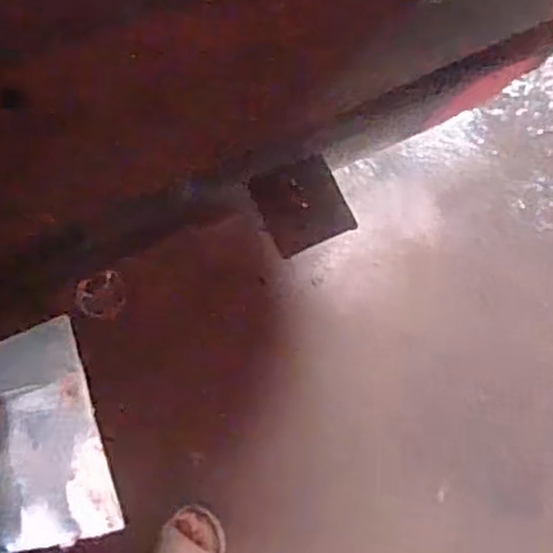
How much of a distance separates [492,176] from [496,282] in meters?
0.225

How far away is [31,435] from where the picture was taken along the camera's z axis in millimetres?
417

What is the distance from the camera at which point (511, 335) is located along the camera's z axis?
4.616ft

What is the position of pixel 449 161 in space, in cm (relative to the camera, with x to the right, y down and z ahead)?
(35.2, -23.6, 151.2)

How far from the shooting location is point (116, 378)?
1.410 meters

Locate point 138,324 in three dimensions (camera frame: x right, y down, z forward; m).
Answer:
(-0.263, 0.090, 1.408)

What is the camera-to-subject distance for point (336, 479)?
1477 mm

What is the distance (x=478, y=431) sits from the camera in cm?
138.7

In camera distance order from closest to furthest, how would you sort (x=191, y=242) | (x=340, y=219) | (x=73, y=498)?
(x=73, y=498)
(x=340, y=219)
(x=191, y=242)

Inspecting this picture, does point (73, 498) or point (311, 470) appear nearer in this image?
point (73, 498)

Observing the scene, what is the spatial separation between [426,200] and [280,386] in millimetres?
468

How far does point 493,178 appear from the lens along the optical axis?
4.934 ft

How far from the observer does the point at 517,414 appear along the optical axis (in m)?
1.363

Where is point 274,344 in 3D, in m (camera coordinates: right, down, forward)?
(-0.005, 0.130, 1.462)

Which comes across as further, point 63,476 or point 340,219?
point 340,219

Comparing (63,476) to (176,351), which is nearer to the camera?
(63,476)

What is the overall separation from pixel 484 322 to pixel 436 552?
419 mm

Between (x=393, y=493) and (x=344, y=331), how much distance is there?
30.8 cm

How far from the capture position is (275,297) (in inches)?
56.65

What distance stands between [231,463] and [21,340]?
1.102 meters

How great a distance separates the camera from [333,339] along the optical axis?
57.09 inches

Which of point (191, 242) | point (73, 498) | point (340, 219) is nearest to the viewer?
point (73, 498)

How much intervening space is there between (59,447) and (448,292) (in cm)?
112.4
